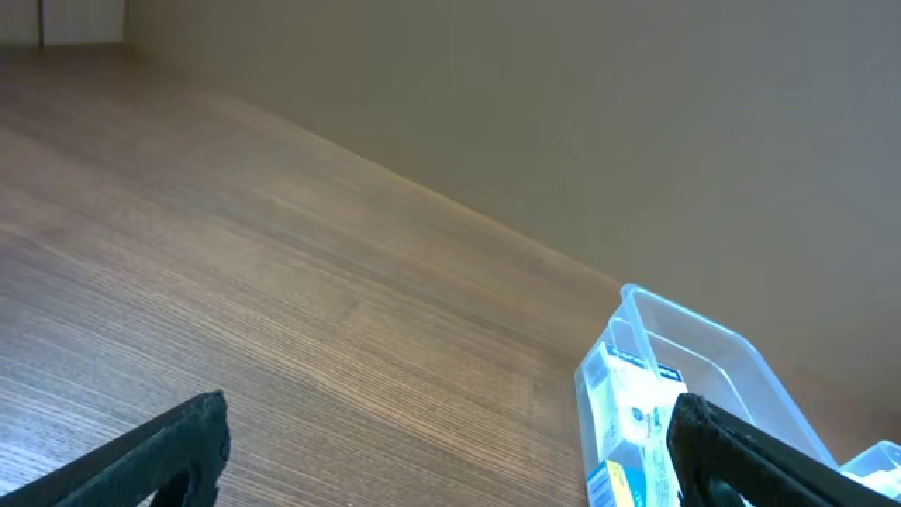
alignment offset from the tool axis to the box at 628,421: 11.8 cm to the right / 16.0 cm down
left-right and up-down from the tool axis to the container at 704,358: 22.0 cm to the right / 18.3 cm down
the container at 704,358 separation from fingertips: 37.7 cm
